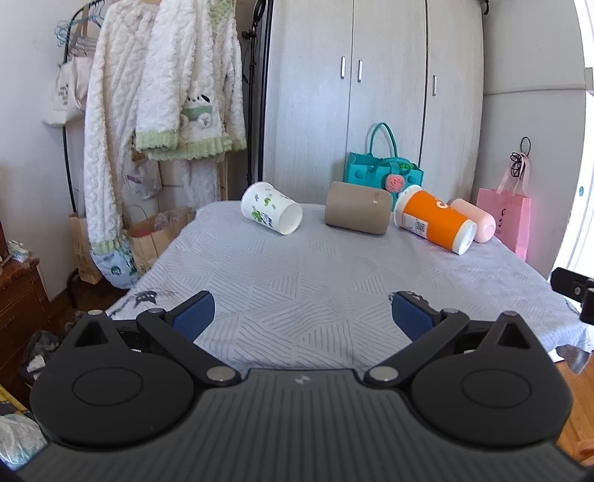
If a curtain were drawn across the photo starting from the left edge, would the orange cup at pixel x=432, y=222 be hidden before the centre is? no
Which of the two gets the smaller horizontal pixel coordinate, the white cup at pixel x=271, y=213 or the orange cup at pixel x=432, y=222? the white cup
